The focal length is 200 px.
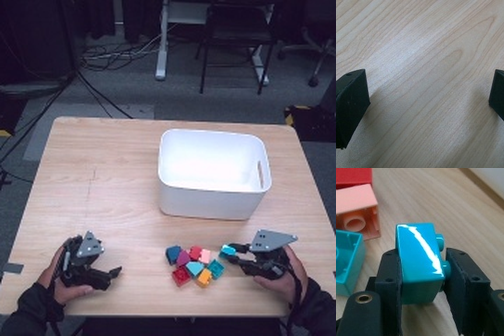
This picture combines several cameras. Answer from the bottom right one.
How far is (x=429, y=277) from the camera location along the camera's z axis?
0.260 feet

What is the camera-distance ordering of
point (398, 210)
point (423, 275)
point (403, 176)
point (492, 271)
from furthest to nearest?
point (403, 176)
point (398, 210)
point (492, 271)
point (423, 275)

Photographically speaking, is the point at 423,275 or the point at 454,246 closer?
the point at 423,275

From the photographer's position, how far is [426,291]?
8.7 cm

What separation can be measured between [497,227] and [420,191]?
0.068 m

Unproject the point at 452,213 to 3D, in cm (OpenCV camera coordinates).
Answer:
(2.5, -3.0, 16.0)

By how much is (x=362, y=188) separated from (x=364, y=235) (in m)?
0.031

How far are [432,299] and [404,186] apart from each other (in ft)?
0.357

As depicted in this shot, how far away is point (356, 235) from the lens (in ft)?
0.366

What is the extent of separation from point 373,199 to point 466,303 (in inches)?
3.09

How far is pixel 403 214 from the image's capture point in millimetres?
154

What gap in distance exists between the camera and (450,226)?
15.3 centimetres

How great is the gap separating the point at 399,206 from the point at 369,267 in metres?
0.058

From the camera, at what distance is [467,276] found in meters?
0.074

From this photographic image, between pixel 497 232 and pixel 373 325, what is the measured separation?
12.6 centimetres

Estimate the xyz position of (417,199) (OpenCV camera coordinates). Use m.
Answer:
(-0.003, -0.042, 0.164)

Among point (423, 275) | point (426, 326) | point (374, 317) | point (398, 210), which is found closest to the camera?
point (374, 317)

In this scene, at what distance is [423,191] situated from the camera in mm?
171

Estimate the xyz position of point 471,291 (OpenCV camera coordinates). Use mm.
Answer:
(18, 14, 71)

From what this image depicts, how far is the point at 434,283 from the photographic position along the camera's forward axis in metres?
0.081

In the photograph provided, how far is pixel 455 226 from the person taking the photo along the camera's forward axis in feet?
0.501

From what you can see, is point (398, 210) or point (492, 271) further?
point (398, 210)

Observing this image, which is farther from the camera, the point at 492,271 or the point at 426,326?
the point at 492,271
